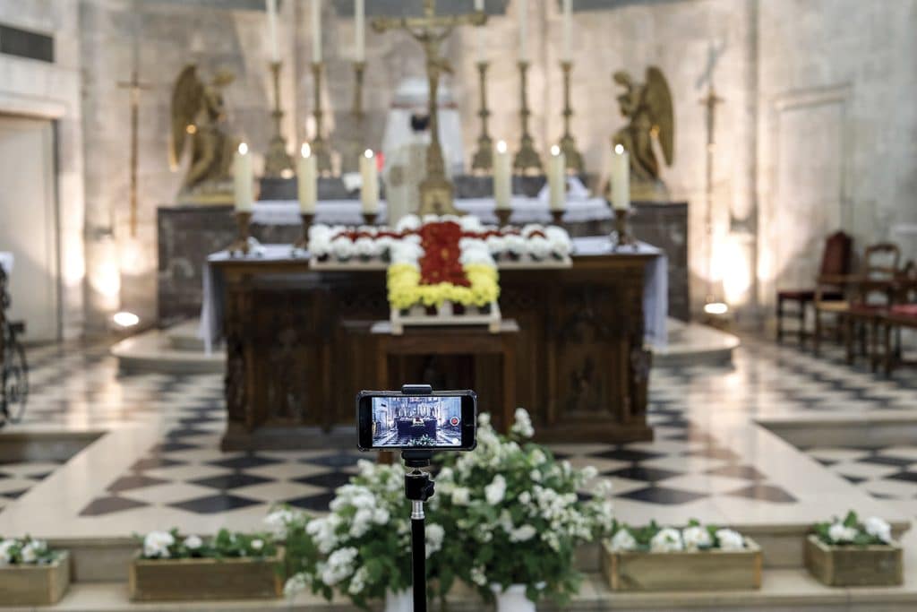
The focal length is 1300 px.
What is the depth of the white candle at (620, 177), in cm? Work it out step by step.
Opposite edges: (620, 144), (620, 210)
Physical size across the line of sight ≈ 34.4 cm
Apparent size = 210 − 144 = 66 px
Depth = focal length × physical size ÷ apparent size = 1300 × 34.4 ÷ 66 = 677.6 cm
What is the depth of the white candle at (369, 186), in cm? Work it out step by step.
Opposite edges: (369, 149), (369, 215)
Physical size across the line of sight ≈ 35.4 cm
Apparent size = 215 − 149 = 66 px
Depth = focal length × physical size ÷ apparent size = 1300 × 35.4 ÷ 66 = 697.3 cm
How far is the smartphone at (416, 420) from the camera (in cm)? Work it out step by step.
Opposite edges: (357, 418), (477, 418)
Physical size across the line of sight ≈ 22.6 cm
Apparent size = 477 − 357 = 120 px
Depth = focal length × physical size ÷ apparent size = 1300 × 22.6 ÷ 120 = 244.8 cm
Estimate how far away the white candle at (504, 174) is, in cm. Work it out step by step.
Opposite edges: (502, 140), (503, 208)
Physical size across the line of sight ≈ 36.9 cm
Apparent size = √((503 − 502)² + (208 − 140)²) = 68 px
Depth = focal length × physical size ÷ apparent size = 1300 × 36.9 ÷ 68 = 705.4 cm
